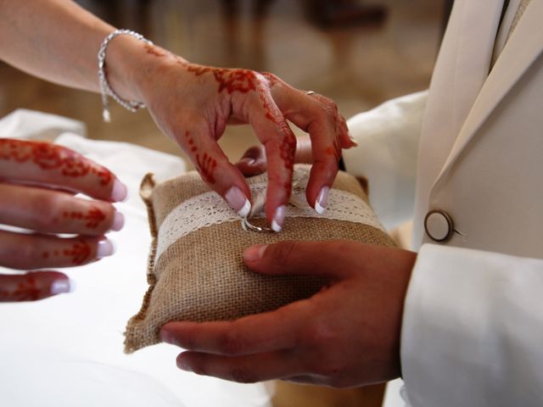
estimated 3D distance, the silver chain bracelet near 104,79 to the burlap ring pillow near 221,244	222 millimetres
depth reading for the burlap ring pillow	492 millimetres
